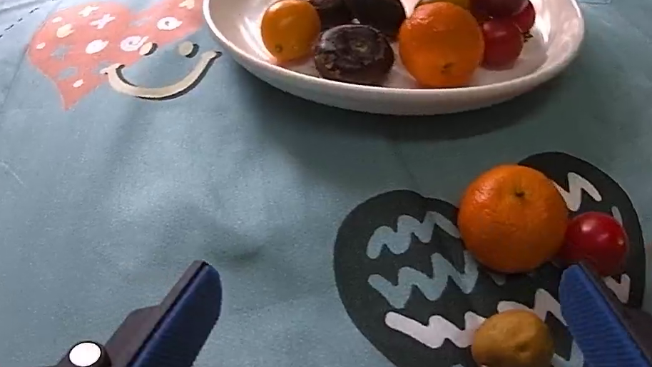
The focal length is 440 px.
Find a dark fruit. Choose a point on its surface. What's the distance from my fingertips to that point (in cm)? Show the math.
Where the fingertips would meet: at (388, 255), depth: about 13.1 cm
Dark fruit: at (354, 53), depth: about 22.6 cm
Ahead = object depth - fingertip depth = 22.6 - 13.1 = 9.5 cm
Right of the fingertips: about -1.8 cm
Down from the fingertips: about -8.0 cm
Total distance = sqrt(ahead^2 + right^2 + down^2) = sqrt(9.5^2 + (-1.8)^2 + (-8.0)^2) = 12.5 cm
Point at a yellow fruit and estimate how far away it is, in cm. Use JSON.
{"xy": [513, 347], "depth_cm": 12.9}
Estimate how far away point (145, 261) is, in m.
0.16
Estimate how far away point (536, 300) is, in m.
0.16
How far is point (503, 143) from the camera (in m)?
0.22
